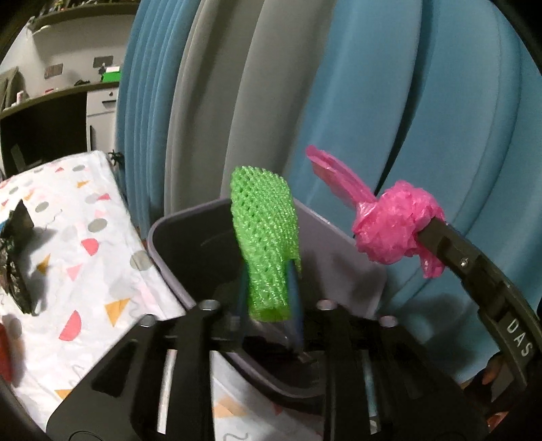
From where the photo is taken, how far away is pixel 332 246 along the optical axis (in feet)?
1.009

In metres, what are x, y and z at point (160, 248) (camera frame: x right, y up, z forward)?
(-0.116, -0.034, 0.198)

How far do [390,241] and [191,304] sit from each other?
0.472ft

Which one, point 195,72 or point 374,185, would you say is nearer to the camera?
point 374,185

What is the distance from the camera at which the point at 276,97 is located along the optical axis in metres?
0.284

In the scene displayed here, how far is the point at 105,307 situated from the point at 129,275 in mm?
49

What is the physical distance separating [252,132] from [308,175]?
4.57 inches

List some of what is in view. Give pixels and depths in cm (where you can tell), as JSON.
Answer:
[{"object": "black crumpled wrapper", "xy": [16, 281]}, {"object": "spotted white cover", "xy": [84, 244]}, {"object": "green foam net", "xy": [266, 231]}, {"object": "pink bag", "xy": [396, 227], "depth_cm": 9.7}, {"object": "open grey bin", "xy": [159, 233], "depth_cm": 19.8}]

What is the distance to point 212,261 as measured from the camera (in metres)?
0.315

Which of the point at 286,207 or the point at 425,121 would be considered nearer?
the point at 286,207

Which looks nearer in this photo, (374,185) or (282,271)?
(282,271)

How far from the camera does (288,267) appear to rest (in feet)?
0.371

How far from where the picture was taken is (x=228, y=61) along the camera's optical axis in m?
0.285

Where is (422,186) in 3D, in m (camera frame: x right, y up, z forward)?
(0.188, 0.037, 0.201)

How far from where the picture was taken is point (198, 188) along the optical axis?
0.425 m

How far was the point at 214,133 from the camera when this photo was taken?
1.183 feet

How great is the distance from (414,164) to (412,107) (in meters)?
0.078

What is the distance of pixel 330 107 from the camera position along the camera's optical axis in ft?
0.864
